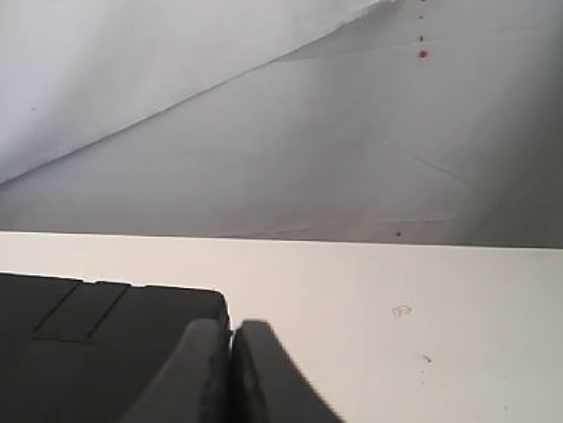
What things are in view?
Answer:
A pale flat surface with a few small marks, a black object at the lower left, dark gripper fingers at the bottom, and greyish-white sheeting behind.
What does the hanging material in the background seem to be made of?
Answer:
Fabric or plastic sheeting
How far into the scene is the spot seen at <20, 383>, counting from the camera? Answer in a sentence.
Answer:
From where the picture was taken, the spot seen at <20, 383> is about 40.1 cm away.
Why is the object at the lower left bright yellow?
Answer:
The object at the lower left is not yellow; it is black.
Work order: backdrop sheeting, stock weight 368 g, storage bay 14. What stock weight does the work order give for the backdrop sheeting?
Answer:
The work order gives a stock weight of 368 g for the backdrop sheeting.
